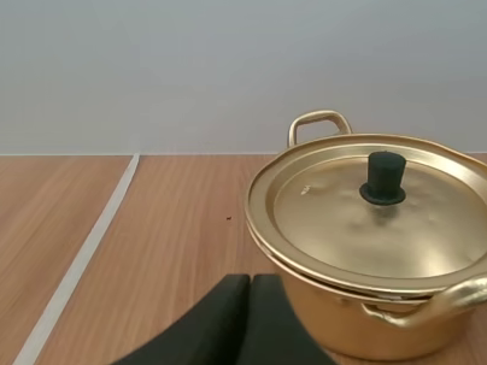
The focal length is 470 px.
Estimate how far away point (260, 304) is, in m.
0.10
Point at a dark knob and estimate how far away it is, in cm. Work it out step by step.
Position in the image: (381, 190)
Opposite edges: (382, 152), (382, 205)
Apparent size = 205 - 152 = 53 px
Physical size ≈ 3.1 cm
Depth = focal length × physical size / apparent size = 470 × 3.1 / 53 = 27.5 cm
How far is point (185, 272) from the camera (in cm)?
33.8
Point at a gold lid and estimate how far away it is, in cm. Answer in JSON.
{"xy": [461, 224], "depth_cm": 26.8}
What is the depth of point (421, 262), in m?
0.24
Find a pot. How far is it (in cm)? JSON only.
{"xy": [394, 234], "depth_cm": 25.6}
